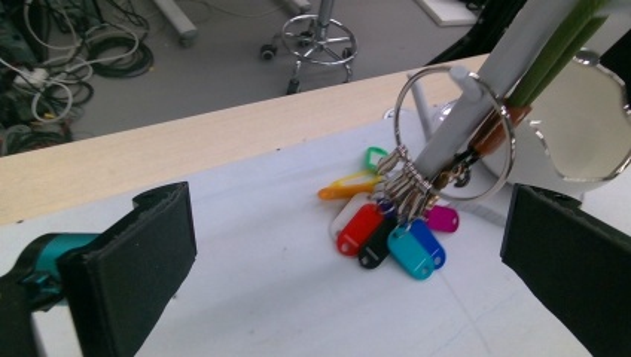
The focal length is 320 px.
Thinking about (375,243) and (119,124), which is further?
(119,124)

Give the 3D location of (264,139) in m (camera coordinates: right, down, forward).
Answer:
(-0.053, -0.040, 0.332)

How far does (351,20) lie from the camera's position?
1633 mm

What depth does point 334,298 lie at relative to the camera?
0.238m

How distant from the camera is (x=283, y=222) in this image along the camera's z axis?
0.264 metres

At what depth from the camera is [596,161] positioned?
0.287m

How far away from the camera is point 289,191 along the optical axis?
0.922 feet

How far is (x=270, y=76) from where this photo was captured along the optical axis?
1.290 metres

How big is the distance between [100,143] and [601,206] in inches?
20.00

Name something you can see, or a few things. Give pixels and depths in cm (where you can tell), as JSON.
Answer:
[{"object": "stiff ring", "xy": [453, 134]}, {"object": "coloured key tags", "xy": [383, 235], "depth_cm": 25.8}]

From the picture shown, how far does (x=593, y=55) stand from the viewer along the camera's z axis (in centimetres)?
26.9

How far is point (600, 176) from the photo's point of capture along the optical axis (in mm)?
272

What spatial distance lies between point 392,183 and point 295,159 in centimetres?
9.4

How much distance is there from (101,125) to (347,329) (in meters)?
1.113

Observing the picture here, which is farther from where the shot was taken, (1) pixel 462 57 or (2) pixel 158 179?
(1) pixel 462 57

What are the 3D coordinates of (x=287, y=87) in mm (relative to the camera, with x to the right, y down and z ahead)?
(-108, -355, 1252)

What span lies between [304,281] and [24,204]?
222 millimetres

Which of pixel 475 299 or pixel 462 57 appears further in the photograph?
pixel 462 57
